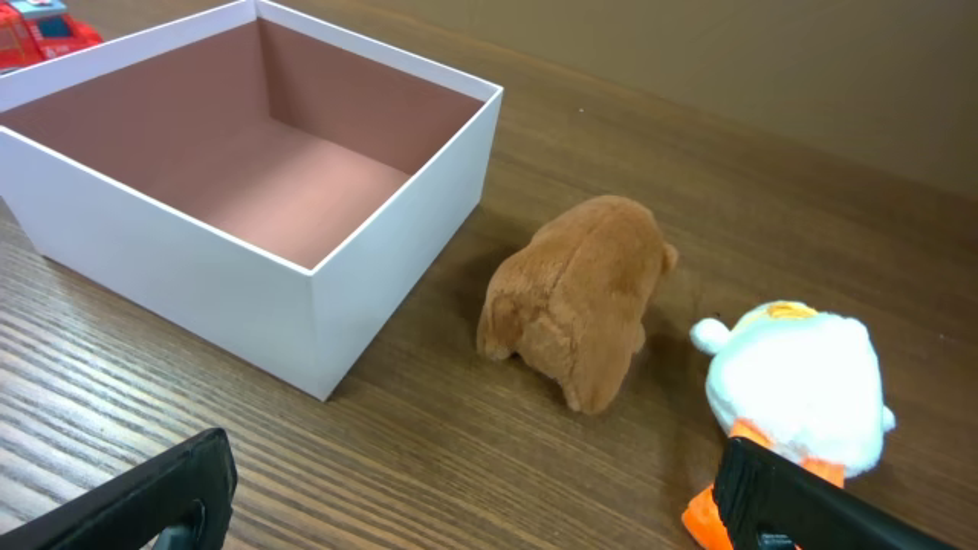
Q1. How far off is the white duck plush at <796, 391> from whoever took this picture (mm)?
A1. 222 mm

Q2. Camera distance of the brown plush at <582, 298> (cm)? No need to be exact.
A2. 22 cm

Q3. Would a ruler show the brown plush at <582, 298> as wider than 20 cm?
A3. no

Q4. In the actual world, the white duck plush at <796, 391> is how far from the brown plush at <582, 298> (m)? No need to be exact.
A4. 0.11 m

